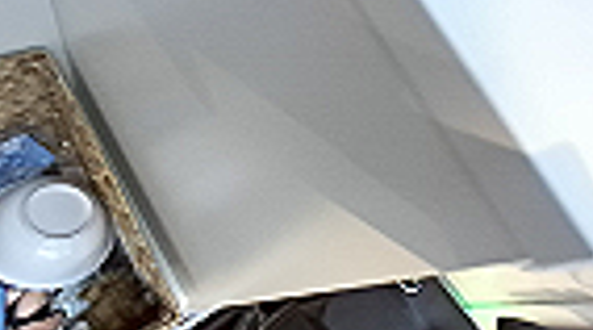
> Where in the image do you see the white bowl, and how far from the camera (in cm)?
(43, 231), 56.4 cm
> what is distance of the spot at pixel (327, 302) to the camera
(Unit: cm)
61.9 cm
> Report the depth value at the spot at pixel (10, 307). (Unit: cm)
56.6 cm
